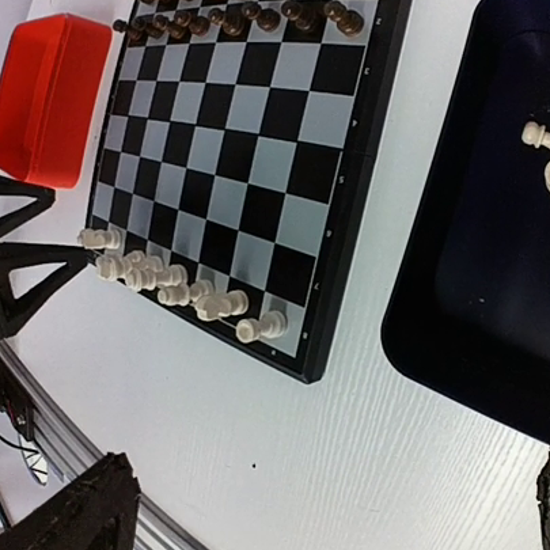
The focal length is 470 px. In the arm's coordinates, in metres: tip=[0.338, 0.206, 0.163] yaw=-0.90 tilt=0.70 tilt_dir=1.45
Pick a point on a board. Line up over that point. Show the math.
Board: pixel (236, 150)
Where the gripper would land: (491, 349)
Offset right in the image ≈ -0.162 m
Offset up in the image ≈ 0.123 m
Image right, in the arm's axes = (cos(yaw), sin(yaw)) = (cos(-0.90), sin(-0.90)) = (0.622, -0.783)
Image up, in the arm's axes = (-sin(yaw), cos(yaw)) = (0.783, 0.622)
Move = offset right × image right + offset up × image up = -0.162 × (0.622, -0.783) + 0.123 × (0.783, 0.622) = (-0.004, 0.203) m
Goal = tip + move = (0.338, 0.206) + (-0.004, 0.203) = (0.334, 0.409) m
Distance to move = √((-0.004)² + 0.203²) = 0.203 m
Lined up to begin with (within 0.02 m)? 0.203 ≥ 0.02, so no
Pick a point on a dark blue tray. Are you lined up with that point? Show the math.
Dark blue tray: pixel (512, 319)
Where the gripper would land: (491, 349)
Offset right in the image ≈ 0.010 m
Offset up in the image ≈ 0.016 m
Image right, in the arm's axes = (cos(yaw), sin(yaw)) = (cos(-0.90), sin(-0.90)) = (0.622, -0.783)
Image up, in the arm's axes = (-sin(yaw), cos(yaw)) = (0.783, 0.622)
Move = offset right × image right + offset up × image up = 0.010 × (0.622, -0.783) + 0.016 × (0.783, 0.622) = (0.019, 0.002) m
Goal = tip + move = (0.338, 0.206) + (0.019, 0.002) = (0.357, 0.208) m
Distance to move = √(0.019² + 0.002²) = 0.019 m
Lined up (within 0.02 m)? 0.019 < 0.02, so yes
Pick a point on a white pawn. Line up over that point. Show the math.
White pawn: pixel (270, 326)
Where the gripper would land: (491, 349)
Offset right in the image ≈ -0.127 m
Offset up in the image ≈ 0.009 m
Image right, in the arm's axes = (cos(yaw), sin(yaw)) = (cos(-0.90), sin(-0.90)) = (0.622, -0.783)
Image up, in the arm's axes = (-sin(yaw), cos(yaw)) = (0.783, 0.622)
Move = offset right × image right + offset up × image up = -0.127 × (0.622, -0.783) + 0.009 × (0.783, 0.622) = (-0.072, 0.105) m
Goal = tip + move = (0.338, 0.206) + (-0.072, 0.105) = (0.266, 0.311) m
Distance to move = √((-0.072)² + 0.105²) = 0.127 m
Lined up to begin with (within 0.02 m)? 0.127 ≥ 0.02, so no
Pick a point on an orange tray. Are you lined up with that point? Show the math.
Orange tray: pixel (46, 139)
Where the gripper would land: (491, 349)
Offset right in the image ≈ -0.398 m
Offset up in the image ≈ 0.170 m
Image right, in the arm's axes = (cos(yaw), sin(yaw)) = (cos(-0.90), sin(-0.90)) = (0.622, -0.783)
Image up, in the arm's axes = (-sin(yaw), cos(yaw)) = (0.783, 0.622)
Move = offset right × image right + offset up × image up = -0.398 × (0.622, -0.783) + 0.170 × (0.783, 0.622) = (-0.114, 0.417) m
Goal = tip + move = (0.338, 0.206) + (-0.114, 0.417) = (0.224, 0.623) m
Distance to move = √((-0.114)² + 0.417²) = 0.432 m
Lined up (within 0.02 m)? 0.432 ≥ 0.02, so no
